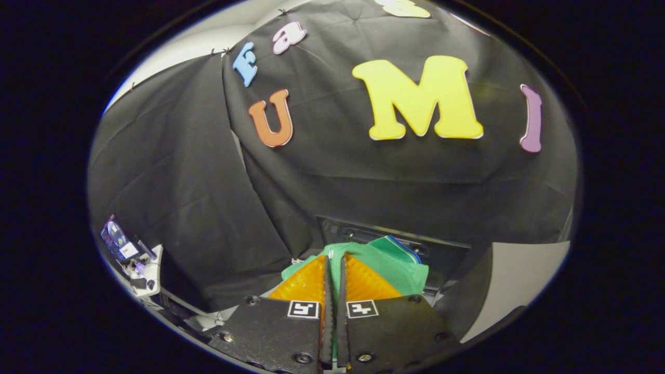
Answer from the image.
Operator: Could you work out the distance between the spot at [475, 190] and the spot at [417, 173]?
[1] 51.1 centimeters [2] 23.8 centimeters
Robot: [2]
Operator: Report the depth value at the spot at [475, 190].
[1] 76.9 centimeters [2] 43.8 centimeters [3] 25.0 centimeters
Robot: [2]
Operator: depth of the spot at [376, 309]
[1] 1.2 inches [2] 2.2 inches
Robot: [2]
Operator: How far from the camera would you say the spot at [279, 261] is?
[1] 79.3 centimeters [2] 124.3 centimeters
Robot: [2]
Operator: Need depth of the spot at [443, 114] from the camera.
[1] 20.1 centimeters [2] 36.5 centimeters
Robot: [2]
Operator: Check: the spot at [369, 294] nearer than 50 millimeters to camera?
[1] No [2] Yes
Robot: [1]
